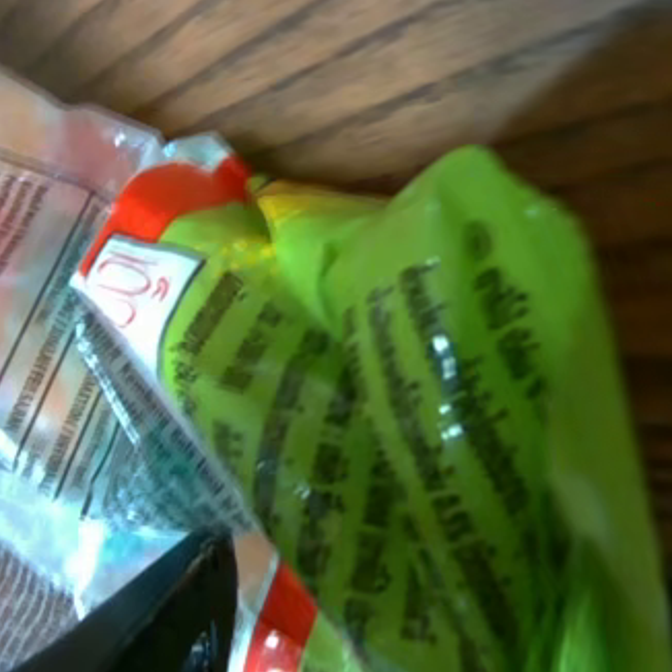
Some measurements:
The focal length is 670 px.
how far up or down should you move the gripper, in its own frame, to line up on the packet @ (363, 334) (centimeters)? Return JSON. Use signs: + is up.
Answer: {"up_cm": 3.8}
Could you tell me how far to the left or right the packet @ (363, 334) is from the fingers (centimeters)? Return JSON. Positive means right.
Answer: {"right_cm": -0.4}
